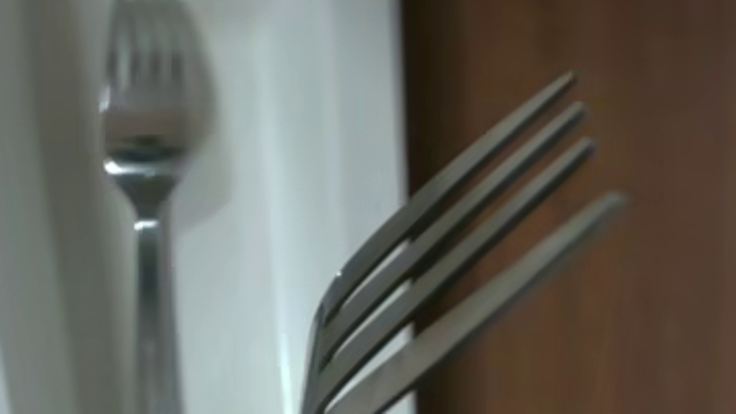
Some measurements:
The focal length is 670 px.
What's the distance from my viewpoint to the spot at pixel column 366, row 201?
A: 0.13 m B: 0.20 m
Answer:
B
What's the distance from my viewpoint to the spot at pixel column 625, row 292?
A: 0.30 m B: 0.11 m C: 0.18 m
Answer:
A
What's the distance from my viewpoint to the spot at pixel column 730, row 185?
A: 0.45 m B: 0.32 m
Answer:
B
What's the distance from my viewpoint to the spot at pixel column 23, row 110?
A: 0.20 m B: 0.13 m
Answer:
A
What's the distance from my viewpoint to the spot at pixel column 457, row 73?
A: 0.49 m B: 0.14 m C: 0.26 m
Answer:
C
What's the distance from my viewpoint to the spot at pixel column 71, row 346?
A: 0.36 m B: 0.08 m C: 0.13 m D: 0.22 m
Answer:
D
Please compute the straight-line distance between the spot at pixel column 23, row 110 and the spot at pixel column 675, row 150.
A: 0.26 m B: 0.48 m
Answer:
A
